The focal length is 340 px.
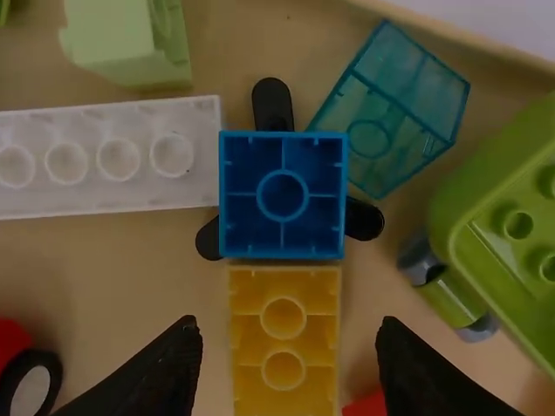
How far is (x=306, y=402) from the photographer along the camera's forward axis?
3.75 inches

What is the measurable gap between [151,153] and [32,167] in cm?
3.7

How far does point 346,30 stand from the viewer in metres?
0.106

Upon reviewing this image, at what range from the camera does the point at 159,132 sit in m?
0.101

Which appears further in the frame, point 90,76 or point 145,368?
point 90,76

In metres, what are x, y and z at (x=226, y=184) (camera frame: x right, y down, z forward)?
(-0.013, -0.006, 0.089)

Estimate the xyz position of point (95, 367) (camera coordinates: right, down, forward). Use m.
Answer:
(-0.067, 0.059, 0.126)

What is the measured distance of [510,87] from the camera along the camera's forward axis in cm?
10.5

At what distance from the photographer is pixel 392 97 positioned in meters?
0.085

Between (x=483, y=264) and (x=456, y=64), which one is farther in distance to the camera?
(x=456, y=64)

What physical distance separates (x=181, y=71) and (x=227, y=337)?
0.089 m

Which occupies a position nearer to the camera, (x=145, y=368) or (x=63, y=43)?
(x=145, y=368)

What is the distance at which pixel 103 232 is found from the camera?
118 mm

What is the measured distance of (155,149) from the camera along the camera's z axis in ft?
0.331

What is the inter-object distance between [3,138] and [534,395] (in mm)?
195

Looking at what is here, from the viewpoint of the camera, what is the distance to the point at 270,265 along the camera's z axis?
0.092m

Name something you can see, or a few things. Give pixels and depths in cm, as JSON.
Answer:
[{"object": "teal translucent block", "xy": [391, 109], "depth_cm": 8.6}, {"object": "yellow block", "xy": [284, 339], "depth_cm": 9.2}, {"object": "white strip", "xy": [113, 156], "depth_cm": 10.2}, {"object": "black wheel", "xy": [30, 374], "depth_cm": 11.3}, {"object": "blue block", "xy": [282, 194], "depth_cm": 9.0}]

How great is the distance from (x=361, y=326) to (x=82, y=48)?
11.6cm
